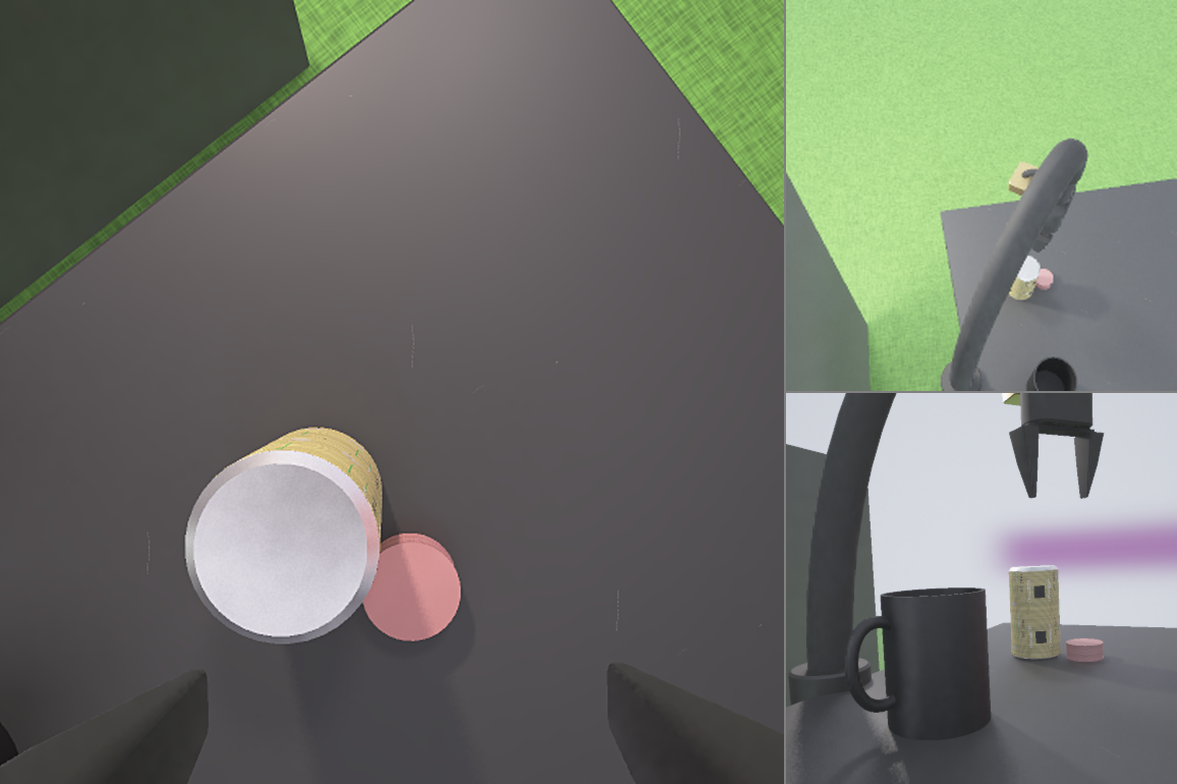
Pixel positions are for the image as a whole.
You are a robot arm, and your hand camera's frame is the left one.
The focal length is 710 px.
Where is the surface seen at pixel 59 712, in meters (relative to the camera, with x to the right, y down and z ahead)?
(-0.169, 0.162, 0.360)

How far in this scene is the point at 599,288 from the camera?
0.358 meters

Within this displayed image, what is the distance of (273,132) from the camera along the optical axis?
35.5 cm

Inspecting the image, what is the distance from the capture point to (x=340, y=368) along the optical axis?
358 millimetres

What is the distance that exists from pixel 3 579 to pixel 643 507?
32.6 cm

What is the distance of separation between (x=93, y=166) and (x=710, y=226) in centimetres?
88.8

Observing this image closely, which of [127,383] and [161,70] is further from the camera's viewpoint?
[161,70]

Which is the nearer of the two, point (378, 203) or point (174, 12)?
point (378, 203)

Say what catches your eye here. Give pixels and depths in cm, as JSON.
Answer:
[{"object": "can", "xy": [288, 537], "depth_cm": 23.7}, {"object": "cylinder", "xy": [414, 589], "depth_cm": 33.9}]

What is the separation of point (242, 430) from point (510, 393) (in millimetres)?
136

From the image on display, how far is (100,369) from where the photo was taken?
14.06 inches

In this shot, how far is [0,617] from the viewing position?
359 millimetres

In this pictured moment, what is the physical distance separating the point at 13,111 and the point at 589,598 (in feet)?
2.576

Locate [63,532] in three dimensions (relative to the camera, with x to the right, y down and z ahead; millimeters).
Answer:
(-166, 71, 358)

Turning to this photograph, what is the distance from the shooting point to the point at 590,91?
1.168 feet

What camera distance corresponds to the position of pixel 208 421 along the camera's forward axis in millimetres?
358

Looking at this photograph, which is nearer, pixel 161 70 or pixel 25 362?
pixel 25 362

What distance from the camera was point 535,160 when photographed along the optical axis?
356 mm
